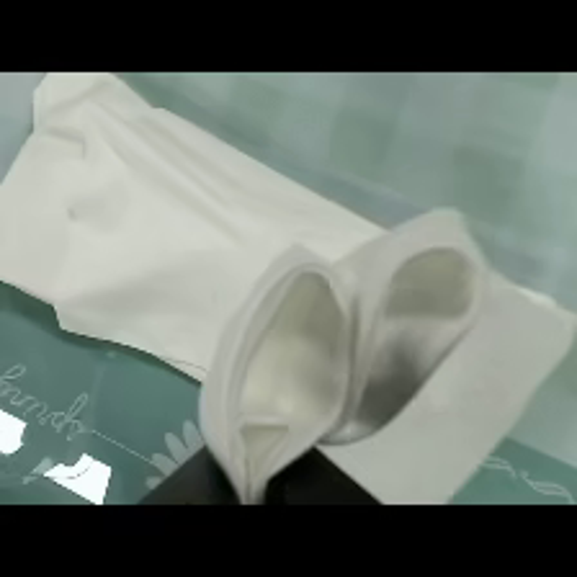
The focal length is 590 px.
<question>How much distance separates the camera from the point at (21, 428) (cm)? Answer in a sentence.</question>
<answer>Relative to the camera, the point at (21, 428) sits at a depth of 49.9 centimetres.</answer>
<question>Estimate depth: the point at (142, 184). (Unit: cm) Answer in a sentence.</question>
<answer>From where the picture was taken, the point at (142, 184) is about 43.8 centimetres away.</answer>
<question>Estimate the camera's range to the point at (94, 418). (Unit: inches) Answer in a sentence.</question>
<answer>The point at (94, 418) lies at roughly 18.8 inches from the camera.</answer>
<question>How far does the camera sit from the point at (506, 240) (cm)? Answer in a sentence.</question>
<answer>Relative to the camera, the point at (506, 240) sits at a depth of 35.8 centimetres.</answer>
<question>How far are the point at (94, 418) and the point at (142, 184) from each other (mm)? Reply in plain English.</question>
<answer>Straight-line distance, the point at (94, 418) to the point at (142, 184): 190 millimetres.</answer>
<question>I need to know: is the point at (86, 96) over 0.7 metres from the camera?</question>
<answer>Nope.</answer>
